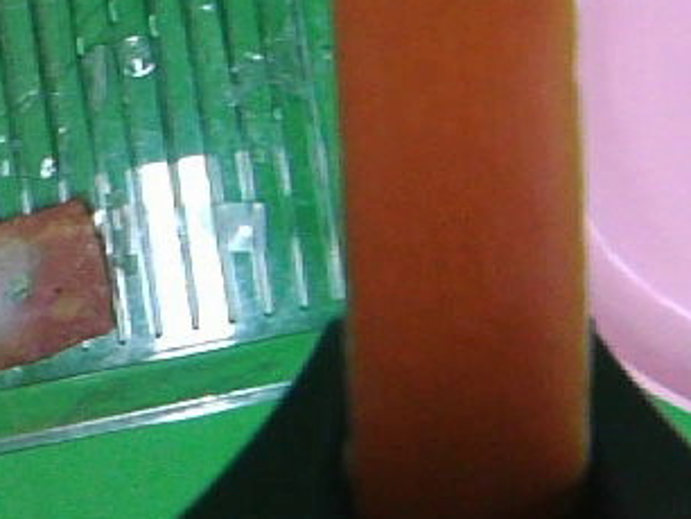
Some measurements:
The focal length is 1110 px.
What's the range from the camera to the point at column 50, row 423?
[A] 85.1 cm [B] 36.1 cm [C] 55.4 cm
[B]
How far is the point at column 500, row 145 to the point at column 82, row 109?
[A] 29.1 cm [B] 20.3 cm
[A]
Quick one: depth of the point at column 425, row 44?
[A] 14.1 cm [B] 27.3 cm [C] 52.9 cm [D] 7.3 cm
[D]
